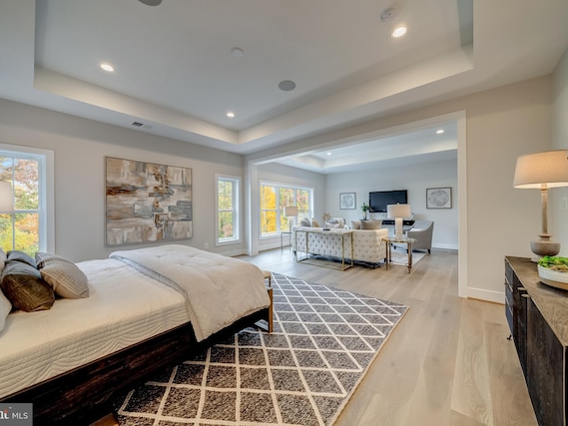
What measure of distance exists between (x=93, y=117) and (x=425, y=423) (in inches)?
206

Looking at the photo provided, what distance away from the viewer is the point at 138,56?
103 inches

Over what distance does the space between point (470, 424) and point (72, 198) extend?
5.08 metres

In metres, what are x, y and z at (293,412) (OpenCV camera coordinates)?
(0.06, 1.22, 1.40)

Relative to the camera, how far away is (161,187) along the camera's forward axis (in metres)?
4.49

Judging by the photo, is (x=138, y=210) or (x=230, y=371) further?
(x=138, y=210)

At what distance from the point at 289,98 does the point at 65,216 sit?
3916 mm

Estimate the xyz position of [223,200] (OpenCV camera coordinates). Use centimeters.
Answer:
(-158, -33, 587)

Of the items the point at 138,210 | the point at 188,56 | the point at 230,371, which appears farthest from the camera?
the point at 138,210

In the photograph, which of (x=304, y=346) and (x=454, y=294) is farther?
(x=454, y=294)

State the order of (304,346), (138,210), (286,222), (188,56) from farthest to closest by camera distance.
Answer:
(286,222)
(138,210)
(188,56)
(304,346)

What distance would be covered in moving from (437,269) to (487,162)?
2.45 m

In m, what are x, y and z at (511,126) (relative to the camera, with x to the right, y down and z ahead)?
(2.81, -1.07, 2.85)

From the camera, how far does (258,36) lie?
7.72 ft

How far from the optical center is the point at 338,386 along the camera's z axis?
1606mm

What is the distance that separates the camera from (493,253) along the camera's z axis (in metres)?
2.98

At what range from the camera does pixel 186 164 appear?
16.1 ft

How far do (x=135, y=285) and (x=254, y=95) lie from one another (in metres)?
3.04

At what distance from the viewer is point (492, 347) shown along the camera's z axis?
6.69 feet

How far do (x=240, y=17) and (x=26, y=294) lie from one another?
2.68 m

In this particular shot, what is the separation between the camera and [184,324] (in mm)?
1690

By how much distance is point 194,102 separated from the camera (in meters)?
3.73

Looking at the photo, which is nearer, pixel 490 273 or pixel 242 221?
pixel 490 273
